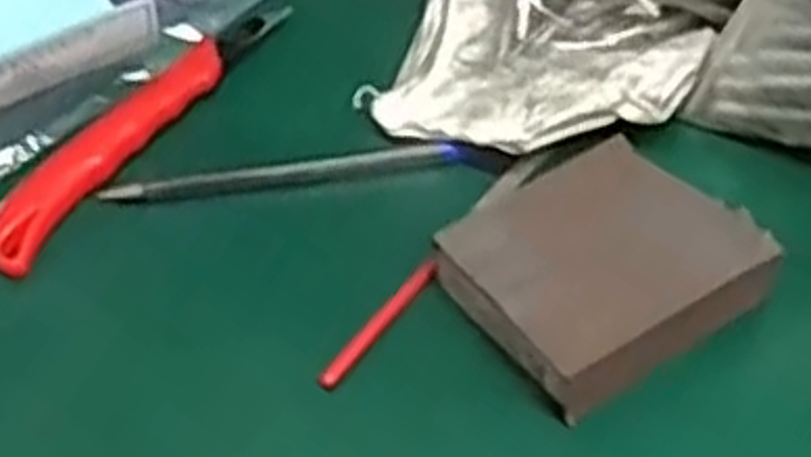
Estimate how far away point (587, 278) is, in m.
0.384
